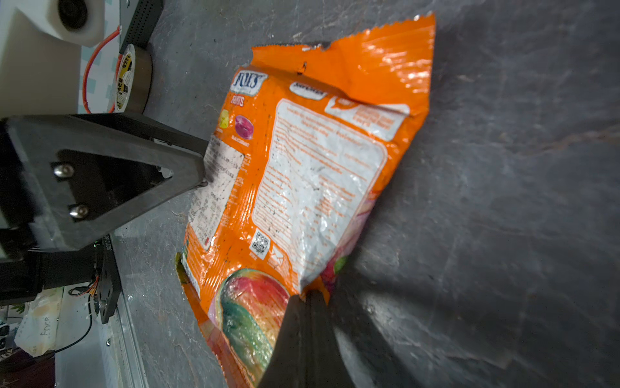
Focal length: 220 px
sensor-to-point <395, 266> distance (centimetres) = 9
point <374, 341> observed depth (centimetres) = 9
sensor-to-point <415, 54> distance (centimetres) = 8
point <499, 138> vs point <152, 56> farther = point <152, 56>
